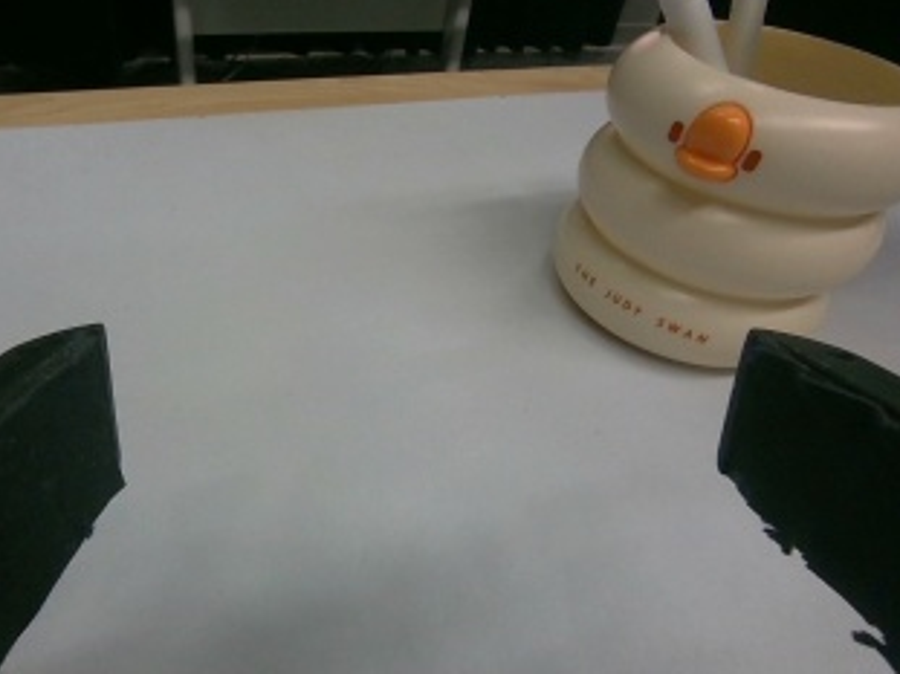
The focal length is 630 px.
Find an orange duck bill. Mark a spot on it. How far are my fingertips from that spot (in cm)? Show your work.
Where the fingertips would meet: pixel (412, 370), depth ≈ 11.4 cm
Orange duck bill: pixel (713, 140), depth ≈ 17.9 cm
Forward = object depth - fingertip depth = 17.9 - 11.4 = 6.5 cm
Right of the fingertips ≈ 9.2 cm
Down from the fingertips ≈ -6.1 cm
Straight-line distance = √(forward² + right² + down²) = √(6.5² + 9.2² + (-6.1)²) = 12.8 cm
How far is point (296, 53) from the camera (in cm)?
199.5
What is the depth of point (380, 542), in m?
0.170
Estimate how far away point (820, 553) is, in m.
0.073
